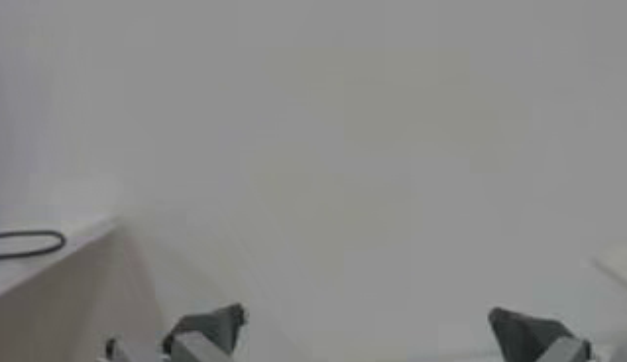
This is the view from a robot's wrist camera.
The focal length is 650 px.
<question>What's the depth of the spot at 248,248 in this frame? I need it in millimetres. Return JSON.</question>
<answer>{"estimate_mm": 723}</answer>
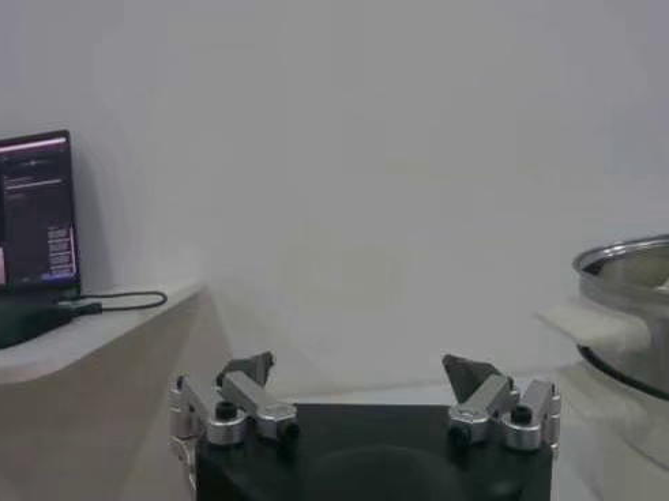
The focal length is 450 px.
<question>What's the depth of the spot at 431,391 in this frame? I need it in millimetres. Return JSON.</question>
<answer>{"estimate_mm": 662}</answer>
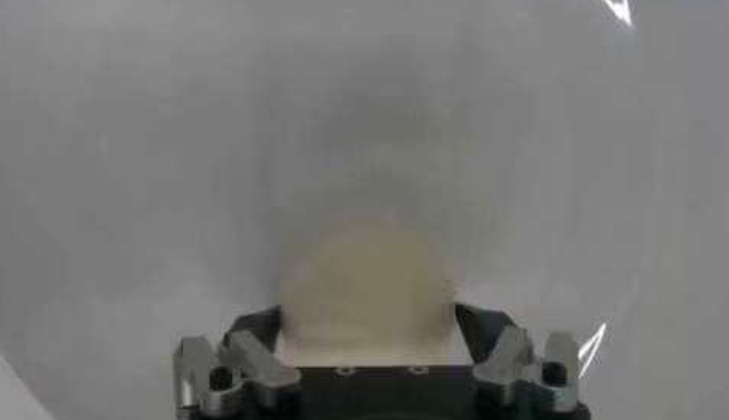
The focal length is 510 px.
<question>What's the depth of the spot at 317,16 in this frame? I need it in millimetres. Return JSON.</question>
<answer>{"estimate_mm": 220}</answer>
